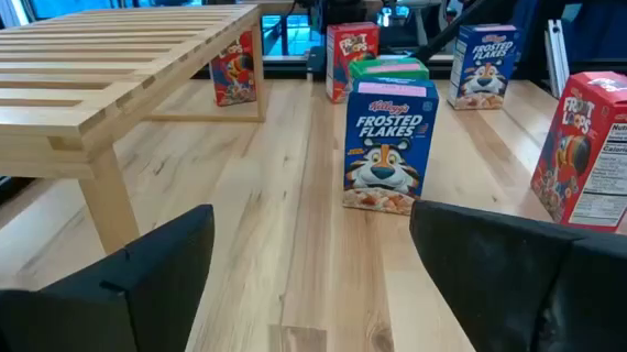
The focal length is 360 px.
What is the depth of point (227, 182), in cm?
42.9
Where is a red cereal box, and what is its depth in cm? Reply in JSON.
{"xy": [232, 65], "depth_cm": 60.9}
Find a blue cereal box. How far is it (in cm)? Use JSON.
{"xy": [393, 103], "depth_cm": 30.9}
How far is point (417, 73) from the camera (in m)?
0.345
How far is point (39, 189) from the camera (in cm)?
43.3
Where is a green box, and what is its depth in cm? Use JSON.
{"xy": [405, 67], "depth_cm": 35.9}
